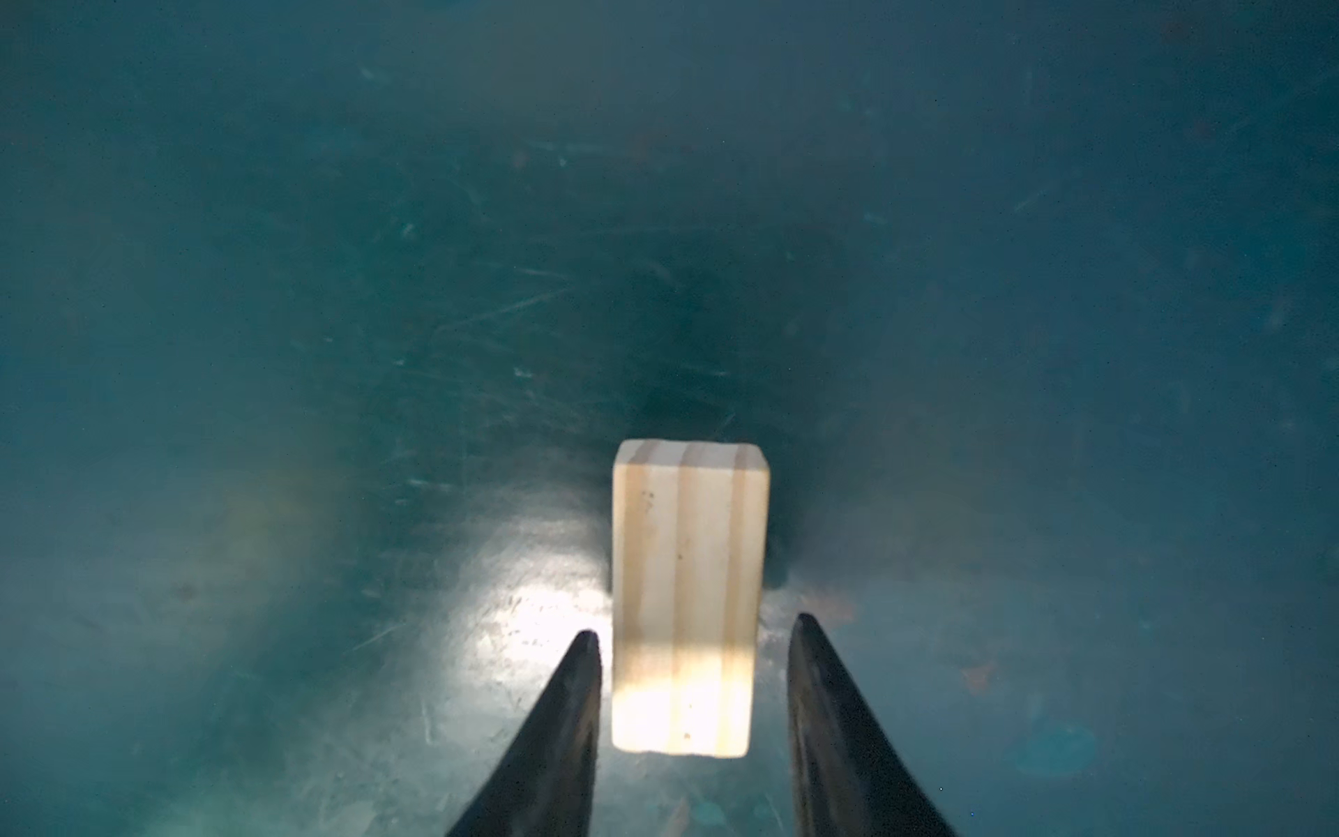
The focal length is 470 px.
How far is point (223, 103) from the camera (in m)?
0.089
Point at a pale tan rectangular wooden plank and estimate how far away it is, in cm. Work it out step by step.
Location: (690, 489)
Opposite edges: (677, 754), (693, 442)
Size in the image = √((693 − 677)² + (754 − 442)²) = 312 px
Actual size ≈ 6.1 cm
Depth = focal length × actual size / size in the image = 470 × 6.1 / 312 = 9.2 cm
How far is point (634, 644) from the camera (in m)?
0.091
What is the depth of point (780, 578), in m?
0.106
